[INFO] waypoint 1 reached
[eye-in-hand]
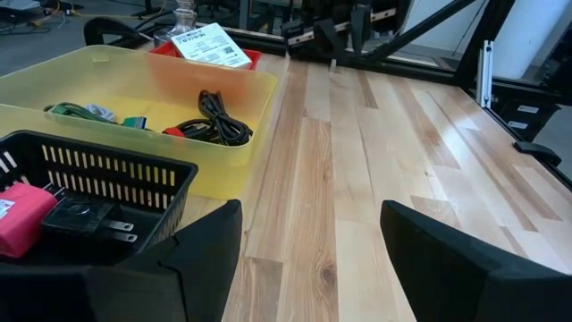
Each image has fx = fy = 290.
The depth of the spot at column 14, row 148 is 23cm.
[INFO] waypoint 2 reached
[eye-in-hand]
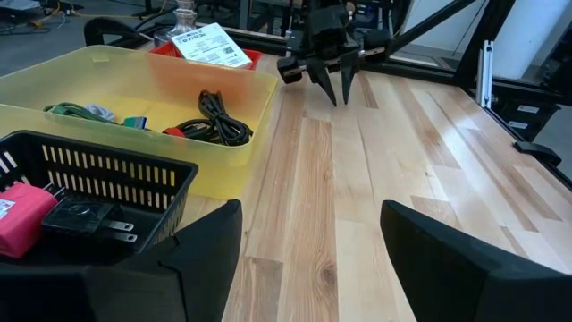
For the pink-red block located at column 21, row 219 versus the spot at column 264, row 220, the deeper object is the spot at column 264, row 220.
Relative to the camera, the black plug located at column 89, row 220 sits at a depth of 20cm.
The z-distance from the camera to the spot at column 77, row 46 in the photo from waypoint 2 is 281cm.
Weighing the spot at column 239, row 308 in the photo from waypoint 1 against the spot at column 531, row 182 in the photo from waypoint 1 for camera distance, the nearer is the spot at column 239, row 308 in the photo from waypoint 1.
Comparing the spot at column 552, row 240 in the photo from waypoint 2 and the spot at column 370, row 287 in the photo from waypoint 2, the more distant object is the spot at column 552, row 240 in the photo from waypoint 2.
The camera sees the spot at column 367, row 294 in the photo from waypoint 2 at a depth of 22cm.
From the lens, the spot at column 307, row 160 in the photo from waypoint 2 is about 35cm away.
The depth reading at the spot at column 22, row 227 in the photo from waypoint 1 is 20cm.
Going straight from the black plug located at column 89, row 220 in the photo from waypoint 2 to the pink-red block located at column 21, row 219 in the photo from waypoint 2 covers 4cm.
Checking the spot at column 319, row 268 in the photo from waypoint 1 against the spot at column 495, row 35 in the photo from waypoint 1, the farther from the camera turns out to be the spot at column 495, row 35 in the photo from waypoint 1.
